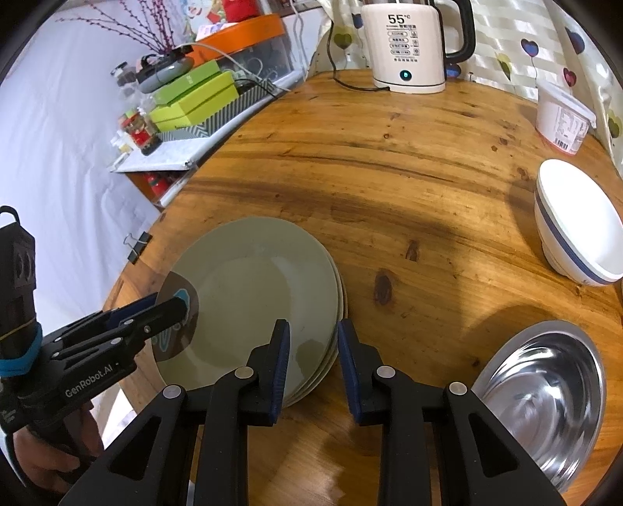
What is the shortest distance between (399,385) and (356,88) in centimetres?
45.4

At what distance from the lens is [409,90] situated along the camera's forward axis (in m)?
0.31

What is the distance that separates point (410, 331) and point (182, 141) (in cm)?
60.2

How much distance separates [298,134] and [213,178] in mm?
137

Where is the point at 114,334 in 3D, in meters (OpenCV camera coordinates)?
(-0.114, 0.041, 0.099)

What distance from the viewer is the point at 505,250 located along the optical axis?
0.484 ft

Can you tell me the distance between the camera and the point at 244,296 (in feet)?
0.55

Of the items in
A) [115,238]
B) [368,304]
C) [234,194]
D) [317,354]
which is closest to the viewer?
[317,354]

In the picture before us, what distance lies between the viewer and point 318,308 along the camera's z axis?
140 millimetres

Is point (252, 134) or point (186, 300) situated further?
point (252, 134)

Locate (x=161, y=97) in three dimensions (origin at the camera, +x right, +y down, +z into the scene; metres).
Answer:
(-0.331, -0.370, 0.353)

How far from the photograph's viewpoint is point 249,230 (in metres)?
0.18

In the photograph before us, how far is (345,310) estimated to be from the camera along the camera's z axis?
148 millimetres

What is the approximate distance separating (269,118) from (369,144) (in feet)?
0.73

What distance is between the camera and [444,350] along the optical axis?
13.0cm

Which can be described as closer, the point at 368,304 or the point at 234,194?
the point at 368,304

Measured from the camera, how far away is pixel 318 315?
13.8 centimetres
